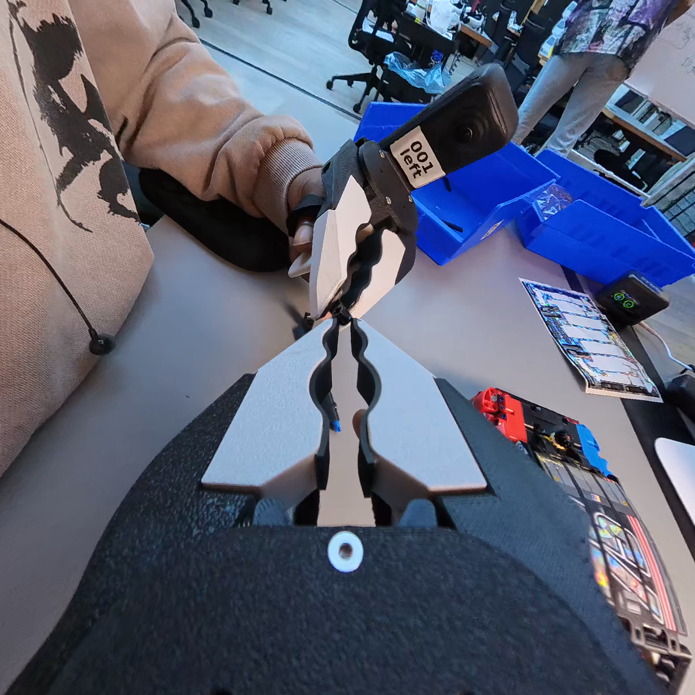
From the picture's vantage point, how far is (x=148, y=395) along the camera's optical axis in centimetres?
19.9

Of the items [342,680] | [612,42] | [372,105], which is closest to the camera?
[342,680]

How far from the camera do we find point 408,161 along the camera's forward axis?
0.731ft

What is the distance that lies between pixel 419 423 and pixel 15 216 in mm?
217

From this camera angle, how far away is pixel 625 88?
2.987 meters

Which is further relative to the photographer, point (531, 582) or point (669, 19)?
point (669, 19)

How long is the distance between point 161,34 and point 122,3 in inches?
1.25

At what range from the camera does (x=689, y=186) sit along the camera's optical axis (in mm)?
3921

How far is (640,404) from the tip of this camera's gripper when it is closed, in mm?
460

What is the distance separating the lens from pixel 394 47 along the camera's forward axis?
7.039 feet

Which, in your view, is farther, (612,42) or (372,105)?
(612,42)

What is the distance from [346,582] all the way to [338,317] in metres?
0.116

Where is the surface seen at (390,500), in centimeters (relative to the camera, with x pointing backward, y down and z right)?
(-7.4, 3.9, 1.1)

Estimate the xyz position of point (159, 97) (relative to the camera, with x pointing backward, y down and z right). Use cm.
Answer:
(-25.4, -21.7, -16.4)

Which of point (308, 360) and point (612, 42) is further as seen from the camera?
point (612, 42)

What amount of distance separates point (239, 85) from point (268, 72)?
0.485 meters

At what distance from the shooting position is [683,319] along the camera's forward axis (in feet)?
7.463

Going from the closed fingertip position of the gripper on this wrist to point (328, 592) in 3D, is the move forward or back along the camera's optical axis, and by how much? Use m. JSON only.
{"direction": "back", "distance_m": 0.108}

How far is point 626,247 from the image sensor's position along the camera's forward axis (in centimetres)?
49.0

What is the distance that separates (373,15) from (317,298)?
10.895ft

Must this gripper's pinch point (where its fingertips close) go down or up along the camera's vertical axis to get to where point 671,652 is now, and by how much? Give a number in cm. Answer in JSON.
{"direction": "down", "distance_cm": 17.3}

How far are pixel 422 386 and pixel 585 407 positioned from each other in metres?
0.366

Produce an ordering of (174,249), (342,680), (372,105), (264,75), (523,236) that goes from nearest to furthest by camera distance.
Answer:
(342,680) < (174,249) < (372,105) < (523,236) < (264,75)

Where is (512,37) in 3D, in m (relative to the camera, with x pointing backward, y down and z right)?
(-3.879, -4.129, 2.193)

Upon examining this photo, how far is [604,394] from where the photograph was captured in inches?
14.51

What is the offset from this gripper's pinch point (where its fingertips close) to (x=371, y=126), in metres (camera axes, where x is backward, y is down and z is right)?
(-0.235, -0.280, 0.032)

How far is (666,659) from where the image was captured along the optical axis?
0.499 feet
